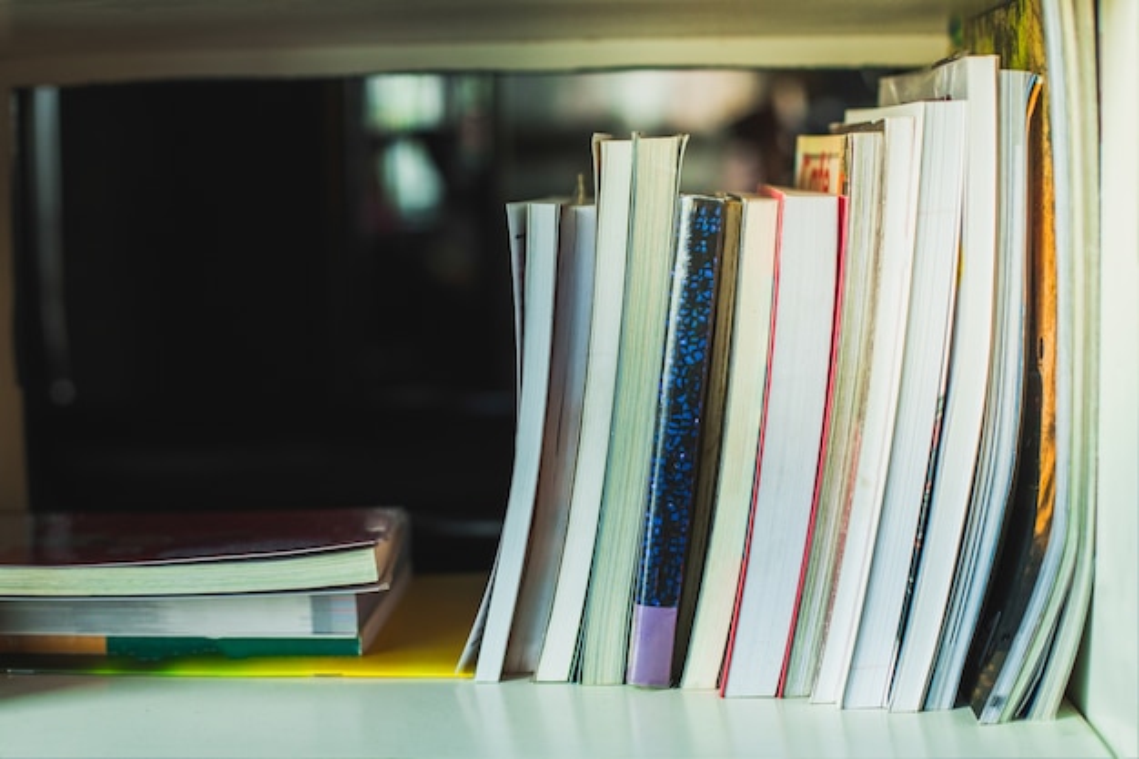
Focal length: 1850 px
Depth estimate for the thick hardback book at pixel (914, 390), please.
A. 428 millimeters
B. 761 millimeters
B
Depth reading at pixel (652, 517)?
A. 784 millimeters
B. 1669 millimeters
C. 3553 millimeters
D. 369 millimeters
A
Compute the depth of the book at pixel (961, 361) in camera coordinates.
A. 1165 millimeters
B. 759 millimeters
B
If you stretched a string from the blue speckled book at pixel (677, 439) straight to the thick hardback book at pixel (914, 390), how long would it be?
A. 100 millimeters
B. 194 millimeters
C. 52 millimeters
D. 375 millimeters
A
Find the distance between pixel (786, 501) and the book at pixel (961, 361).
A. 45 millimeters
B. 195 millimeters
C. 93 millimeters
D. 409 millimeters
C
What depth does the camera see the blue speckled book at pixel (677, 439) at?
A. 1898 millimeters
B. 2966 millimeters
C. 1215 millimeters
D. 778 millimeters
D
Compute the depth of pixel (777, 352) in camera coordinates.
A. 278 millimeters
B. 550 millimeters
C. 774 millimeters
D. 391 millimeters
C
